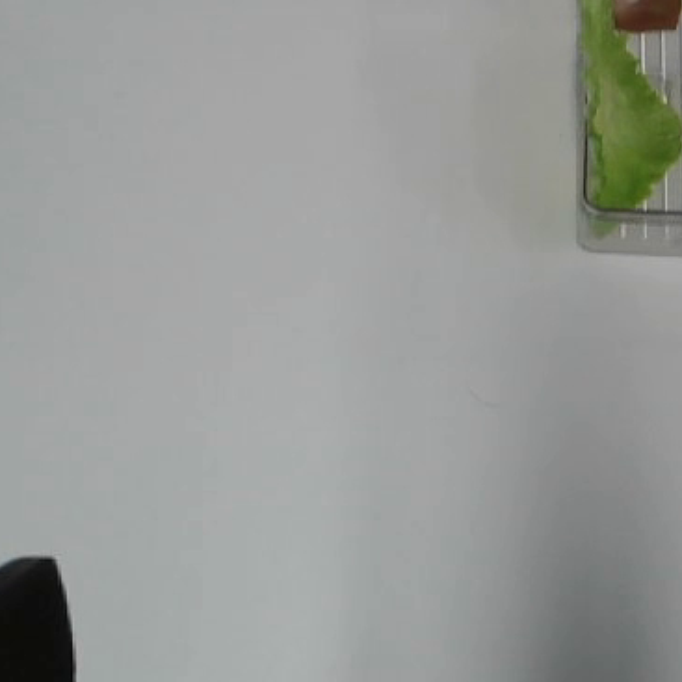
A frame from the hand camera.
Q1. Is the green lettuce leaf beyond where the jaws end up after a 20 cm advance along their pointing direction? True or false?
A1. True

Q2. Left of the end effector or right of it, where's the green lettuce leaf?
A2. Right

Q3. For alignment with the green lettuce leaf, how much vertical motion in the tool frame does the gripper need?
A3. Up: 2.4 cm

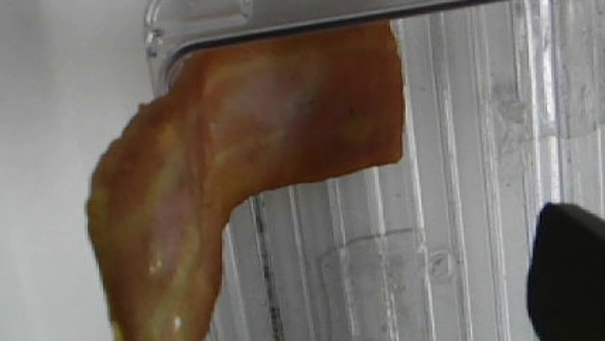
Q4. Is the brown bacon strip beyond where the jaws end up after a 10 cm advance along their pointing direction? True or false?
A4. False

